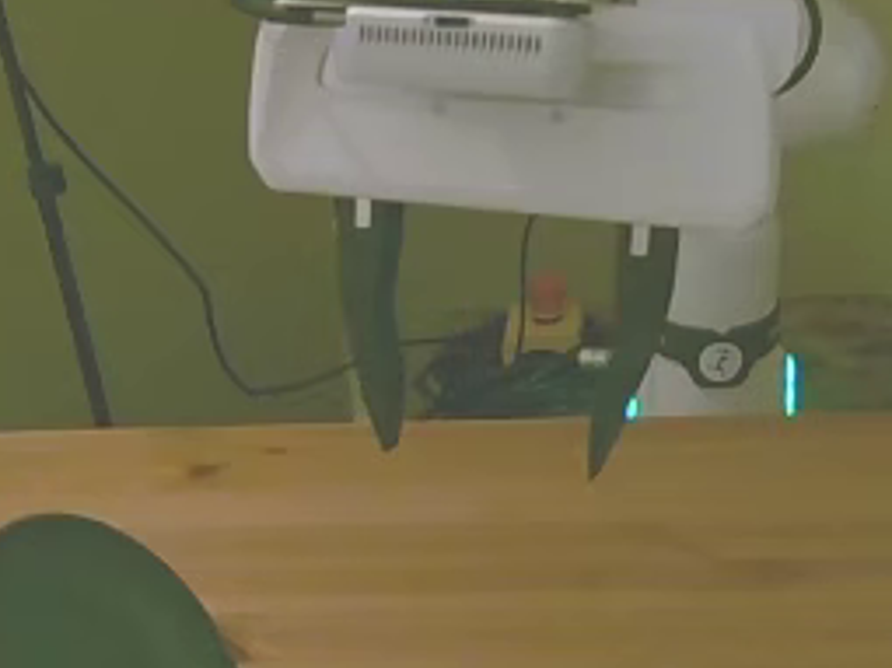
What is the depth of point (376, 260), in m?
0.523
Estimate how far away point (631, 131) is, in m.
0.475
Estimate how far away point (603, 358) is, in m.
0.508
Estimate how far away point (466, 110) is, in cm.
49.0
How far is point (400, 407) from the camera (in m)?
0.556
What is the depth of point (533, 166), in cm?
48.8
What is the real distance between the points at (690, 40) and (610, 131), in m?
0.040
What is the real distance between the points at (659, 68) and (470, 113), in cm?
7.0
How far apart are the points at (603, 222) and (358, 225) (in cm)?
9.6
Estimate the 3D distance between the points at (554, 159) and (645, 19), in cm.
5.6
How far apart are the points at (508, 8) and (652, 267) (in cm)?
10.4
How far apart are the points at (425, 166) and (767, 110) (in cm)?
12.5
